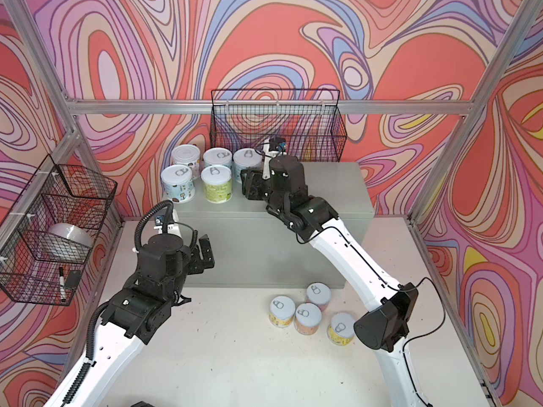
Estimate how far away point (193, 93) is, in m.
0.92
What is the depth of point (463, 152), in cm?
99.9
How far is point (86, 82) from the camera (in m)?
0.87
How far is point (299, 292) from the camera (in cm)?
102.1
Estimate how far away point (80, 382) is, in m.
0.41
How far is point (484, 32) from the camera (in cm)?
80.5
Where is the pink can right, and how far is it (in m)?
(317, 293), 0.953 m
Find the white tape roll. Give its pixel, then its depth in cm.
(65, 240), 70.7 cm
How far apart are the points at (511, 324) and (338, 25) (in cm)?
89.1
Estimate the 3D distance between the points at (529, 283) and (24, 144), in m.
1.28
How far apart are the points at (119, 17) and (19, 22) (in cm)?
22.8
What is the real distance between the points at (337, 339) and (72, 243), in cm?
73.7
